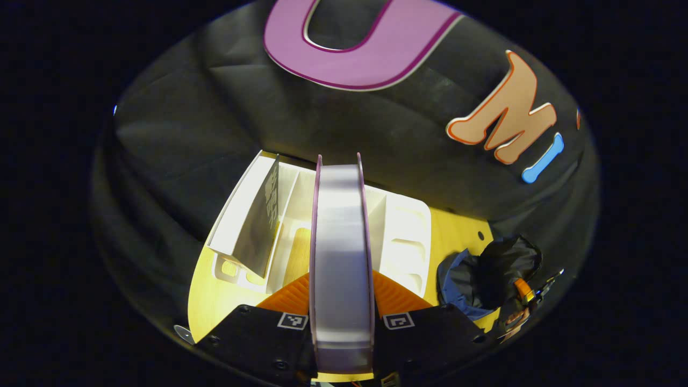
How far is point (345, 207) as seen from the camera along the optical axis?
4.15 inches

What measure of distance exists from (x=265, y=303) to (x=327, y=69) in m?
0.299

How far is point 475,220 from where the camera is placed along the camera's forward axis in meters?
0.666

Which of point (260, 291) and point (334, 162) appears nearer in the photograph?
point (260, 291)

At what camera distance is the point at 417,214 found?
0.324 metres

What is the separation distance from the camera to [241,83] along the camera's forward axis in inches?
8.53

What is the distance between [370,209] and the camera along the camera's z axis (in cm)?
35.4

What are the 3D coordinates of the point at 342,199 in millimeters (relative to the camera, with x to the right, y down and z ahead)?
(-1, 2, 109)

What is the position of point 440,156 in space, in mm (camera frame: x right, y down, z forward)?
(223, -103, 342)

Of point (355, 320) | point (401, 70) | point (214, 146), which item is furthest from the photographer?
point (214, 146)

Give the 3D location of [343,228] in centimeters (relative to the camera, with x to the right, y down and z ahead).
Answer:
(0.0, 2.1, 9.8)

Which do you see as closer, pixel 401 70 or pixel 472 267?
pixel 401 70

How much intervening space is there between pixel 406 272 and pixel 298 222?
10.39 inches

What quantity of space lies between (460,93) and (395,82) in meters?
0.147

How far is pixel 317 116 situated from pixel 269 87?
0.120 meters

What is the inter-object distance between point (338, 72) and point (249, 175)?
0.657ft

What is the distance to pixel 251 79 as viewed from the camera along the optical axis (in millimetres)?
214

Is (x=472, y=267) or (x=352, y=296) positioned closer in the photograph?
(x=352, y=296)

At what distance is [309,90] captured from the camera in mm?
244

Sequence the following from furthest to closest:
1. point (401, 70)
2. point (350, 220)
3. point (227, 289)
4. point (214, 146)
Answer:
point (214, 146)
point (227, 289)
point (401, 70)
point (350, 220)

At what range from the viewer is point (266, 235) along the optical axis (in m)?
0.258

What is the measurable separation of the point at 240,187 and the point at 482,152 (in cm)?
48.0

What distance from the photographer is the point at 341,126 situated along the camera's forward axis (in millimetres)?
314
